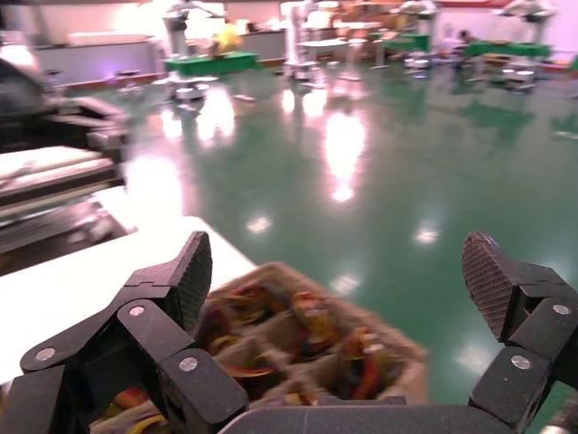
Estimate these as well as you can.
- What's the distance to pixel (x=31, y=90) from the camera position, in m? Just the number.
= 0.310
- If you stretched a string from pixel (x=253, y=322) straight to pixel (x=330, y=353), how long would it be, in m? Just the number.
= 0.122
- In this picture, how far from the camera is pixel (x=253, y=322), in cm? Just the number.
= 51.9
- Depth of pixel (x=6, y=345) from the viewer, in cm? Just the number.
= 80.3
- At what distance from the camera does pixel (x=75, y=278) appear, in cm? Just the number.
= 99.0
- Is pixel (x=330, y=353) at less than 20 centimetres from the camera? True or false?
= false
